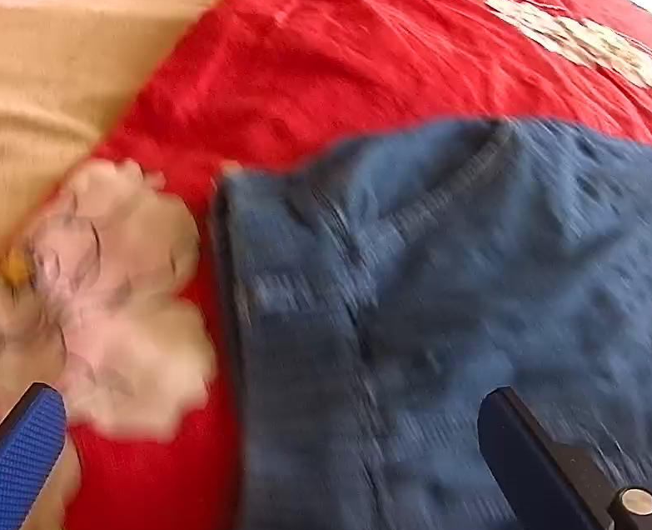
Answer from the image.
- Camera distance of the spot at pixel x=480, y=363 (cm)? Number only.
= 15.7
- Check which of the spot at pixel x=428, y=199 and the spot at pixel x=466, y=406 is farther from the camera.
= spot at pixel x=428, y=199
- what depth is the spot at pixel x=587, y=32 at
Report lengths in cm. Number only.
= 39.2
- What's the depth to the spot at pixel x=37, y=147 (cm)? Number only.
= 20.5
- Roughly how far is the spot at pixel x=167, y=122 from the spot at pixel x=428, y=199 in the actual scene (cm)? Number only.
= 11.7
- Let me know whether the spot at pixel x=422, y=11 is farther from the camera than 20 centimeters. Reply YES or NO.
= YES
